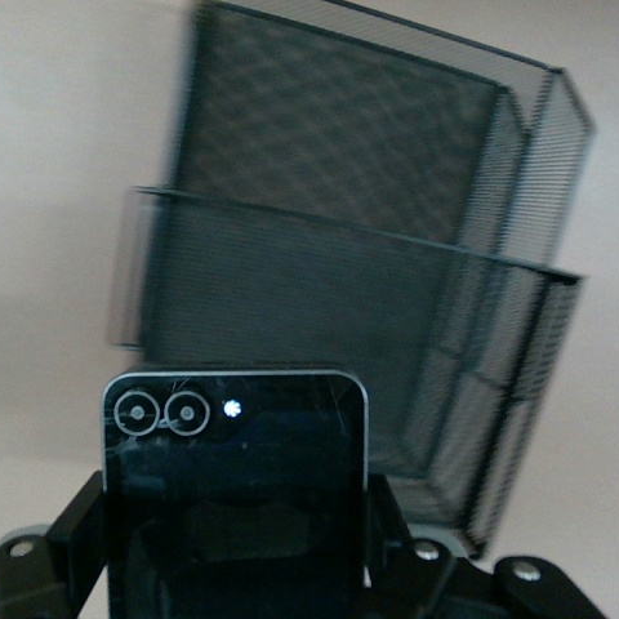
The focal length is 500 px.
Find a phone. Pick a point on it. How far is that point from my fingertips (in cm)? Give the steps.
Where the fingertips would meet: pixel (243, 493), depth ≈ 16.4 cm
Phone: pixel (237, 476), depth ≈ 14.1 cm
Forward = object depth - fingertip depth = 14.1 - 16.4 = -2.3 cm
Right of the fingertips ≈ 0.0 cm
Down from the fingertips ≈ -1.3 cm
Distance = √(forward² + right² + down²) = √((-2.3)² + 0.0² + (-1.3)²) = 2.6 cm
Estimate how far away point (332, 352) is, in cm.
41.5
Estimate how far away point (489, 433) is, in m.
0.341
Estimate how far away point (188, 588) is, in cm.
14.6
